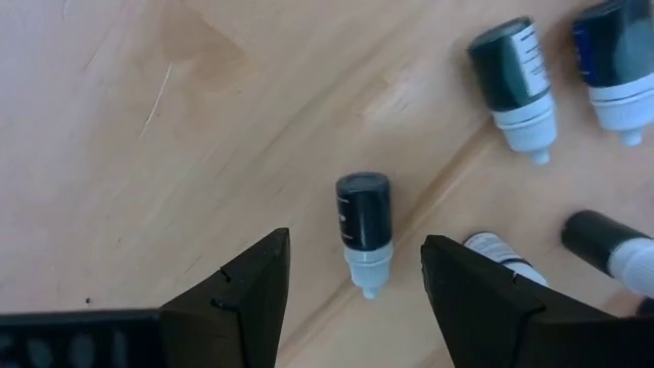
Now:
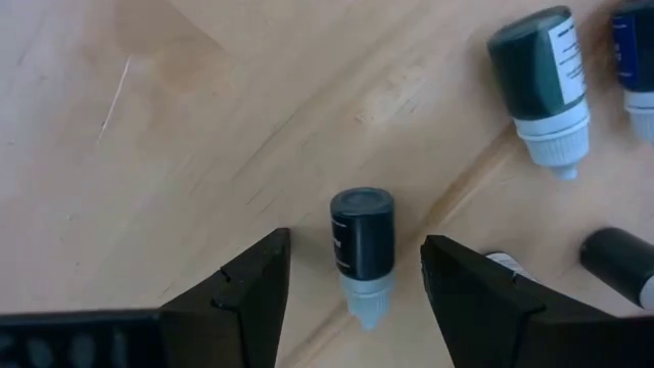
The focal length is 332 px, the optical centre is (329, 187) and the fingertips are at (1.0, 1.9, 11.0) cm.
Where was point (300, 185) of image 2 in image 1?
[310, 170]
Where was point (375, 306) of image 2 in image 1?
[376, 274]
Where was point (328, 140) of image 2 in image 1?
[333, 131]
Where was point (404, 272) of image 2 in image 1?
[403, 250]
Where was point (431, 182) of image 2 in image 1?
[423, 167]
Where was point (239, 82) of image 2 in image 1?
[258, 83]
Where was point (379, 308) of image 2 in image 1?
[380, 276]
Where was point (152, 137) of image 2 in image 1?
[186, 130]
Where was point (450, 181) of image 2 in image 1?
[439, 168]
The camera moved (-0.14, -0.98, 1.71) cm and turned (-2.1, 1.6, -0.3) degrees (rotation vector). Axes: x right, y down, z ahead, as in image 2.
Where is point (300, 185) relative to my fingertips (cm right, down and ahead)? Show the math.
Same point in image 1: (310, 170)
Lens distortion: small
With the camera's turn undone = (310, 170) rotated by (2.1, -1.6, 0.3) degrees = (301, 158)
Parallax in y = 158 − 185 = -27 px
Pixels from centre = 158 − 187 = -29 px
Depth = (focal length × move down − pixels from centre × move ahead) / parallax = (332 × (-0.98) − (-29) × 1.71) / (-27) = (-325.36 − (-49.59)) / (-27) = -275.77 / (-27) = 10.2 cm
Right of the camera = (x − centre x) × depth / focal length = (300 − 329) × 10.2 / 332 = -0.9 cm
Down from the camera = (y − centre y) × depth / focal length = (185 − 187) × 10.2 / 332 = -0.1 cm
Offset = (right, down, depth) − fingertips = (-0.9, -0.1, 10.2) − (1.0, 1.9, 11.0) = (-1.9, -2.0, -0.8) cm
Is that point where the fingertips would close? no
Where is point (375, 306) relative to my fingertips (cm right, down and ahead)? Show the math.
Same point in image 1: (376, 274)
Lens distortion: small
With the camera's turn undone = (376, 274) rotated by (2.1, -1.6, 0.3) degrees = (366, 261)
Parallax in y = 261 − 306 = -45 px
Pixels from centre = 261 − 187 = 74 px
Depth = (focal length × move down − pixels from centre × move ahead) / parallax = (332 × (-0.98) − 74 × 1.71) / (-45) = (-325.36 − 126.54) / (-45) = -451.9 / (-45) = 10.0 cm
Right of the camera = (x − centre x) × depth / focal length = (375 − 329) × 10.0 / 332 = 1.4 cm
Down from the camera = (y − centre y) × depth / focal length = (306 − 187) × 10.0 / 332 = 3.6 cm
Offset = (right, down, depth) − fingertips = (1.4, 3.6, 10.0) − (1.0, 1.9, 11.0) = (0.4, 1.7, -1.0) cm
Is that point where the fingertips would close? maybe
